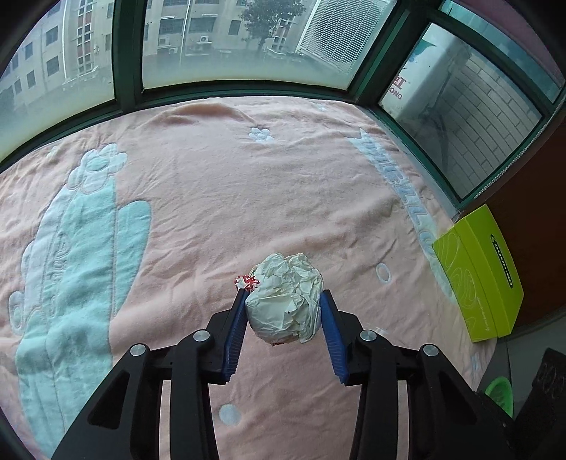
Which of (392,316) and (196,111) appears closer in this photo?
(392,316)

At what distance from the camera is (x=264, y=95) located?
400 millimetres

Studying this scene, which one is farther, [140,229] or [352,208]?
[352,208]

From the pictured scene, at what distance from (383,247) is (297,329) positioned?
8.54 inches

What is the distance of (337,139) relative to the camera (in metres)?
0.38

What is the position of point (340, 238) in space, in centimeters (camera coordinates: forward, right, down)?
(25.7, 7.0, -0.3)

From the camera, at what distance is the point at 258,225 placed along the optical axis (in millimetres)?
235

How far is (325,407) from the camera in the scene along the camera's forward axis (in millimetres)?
160

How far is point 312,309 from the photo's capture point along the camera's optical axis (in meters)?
0.11

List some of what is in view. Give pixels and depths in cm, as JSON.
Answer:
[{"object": "crumpled white paper ball", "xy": [286, 301], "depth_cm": 10.8}, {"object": "pink blanket", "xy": [212, 194], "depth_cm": 23.8}]

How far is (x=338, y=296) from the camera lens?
0.22 meters

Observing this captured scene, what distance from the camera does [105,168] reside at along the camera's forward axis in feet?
0.69

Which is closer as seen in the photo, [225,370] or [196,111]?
[225,370]

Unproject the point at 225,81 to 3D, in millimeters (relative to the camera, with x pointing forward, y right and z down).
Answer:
(362, -122, -342)

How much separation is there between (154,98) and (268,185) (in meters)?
0.30

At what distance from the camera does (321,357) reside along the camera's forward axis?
18.6cm

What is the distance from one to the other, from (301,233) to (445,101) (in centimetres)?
100.1

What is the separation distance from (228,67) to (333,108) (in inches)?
10.58
